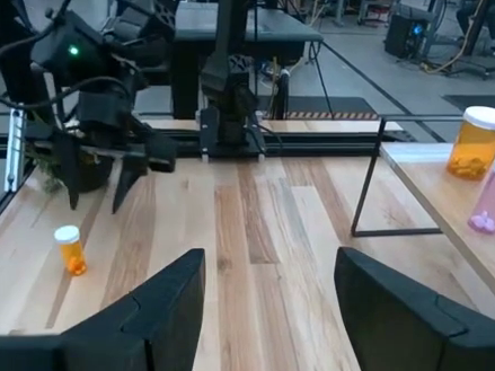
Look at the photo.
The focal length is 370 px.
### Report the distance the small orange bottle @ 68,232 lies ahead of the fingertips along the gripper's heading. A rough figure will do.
~29 cm

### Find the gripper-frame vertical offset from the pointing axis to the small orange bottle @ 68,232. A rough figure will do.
13 cm down

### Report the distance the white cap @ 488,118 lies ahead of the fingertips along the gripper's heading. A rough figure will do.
~27 cm

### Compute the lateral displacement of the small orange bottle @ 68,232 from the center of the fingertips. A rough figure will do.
21 cm to the left

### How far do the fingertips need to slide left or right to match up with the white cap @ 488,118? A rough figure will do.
24 cm to the right

